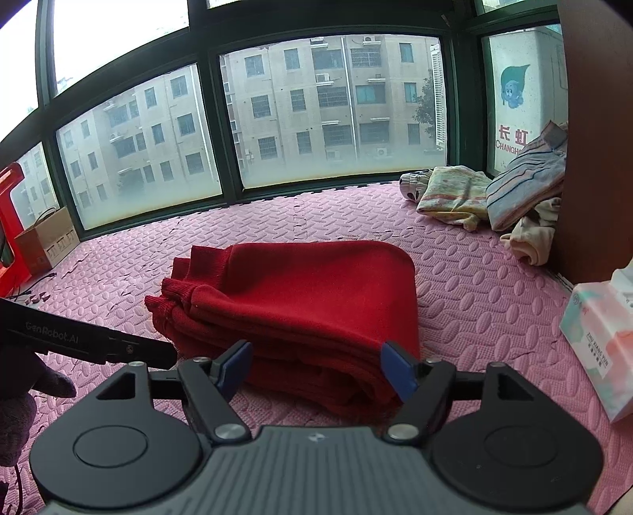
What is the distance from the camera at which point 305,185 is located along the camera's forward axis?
72.5cm

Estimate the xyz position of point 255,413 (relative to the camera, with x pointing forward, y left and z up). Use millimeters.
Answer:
(208, 47, -109)

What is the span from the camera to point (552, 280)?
276 millimetres

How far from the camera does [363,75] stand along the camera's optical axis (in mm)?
597

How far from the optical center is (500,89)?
678mm

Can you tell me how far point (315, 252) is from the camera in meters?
0.278

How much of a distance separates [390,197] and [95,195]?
0.883 metres

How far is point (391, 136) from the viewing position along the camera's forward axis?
0.686m

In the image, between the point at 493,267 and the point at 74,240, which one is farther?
the point at 74,240

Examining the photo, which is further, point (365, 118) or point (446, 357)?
point (365, 118)

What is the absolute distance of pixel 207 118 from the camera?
0.609 meters

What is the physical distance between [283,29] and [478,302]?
67.4cm

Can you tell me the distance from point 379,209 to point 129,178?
2.335ft

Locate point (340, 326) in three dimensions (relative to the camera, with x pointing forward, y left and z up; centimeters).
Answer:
(18.2, -1.5, -3.3)

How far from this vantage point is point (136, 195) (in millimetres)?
742

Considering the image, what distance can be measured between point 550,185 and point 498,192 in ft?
0.349

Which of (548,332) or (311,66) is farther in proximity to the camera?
(311,66)
